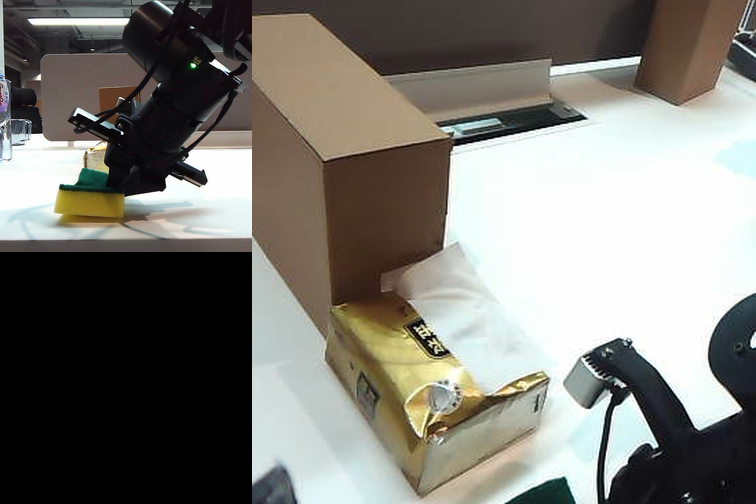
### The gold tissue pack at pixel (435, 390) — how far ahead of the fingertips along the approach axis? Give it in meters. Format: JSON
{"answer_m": 0.238}

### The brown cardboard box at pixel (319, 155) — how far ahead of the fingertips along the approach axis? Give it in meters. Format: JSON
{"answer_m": 0.295}

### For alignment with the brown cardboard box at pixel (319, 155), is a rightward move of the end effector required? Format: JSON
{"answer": false}

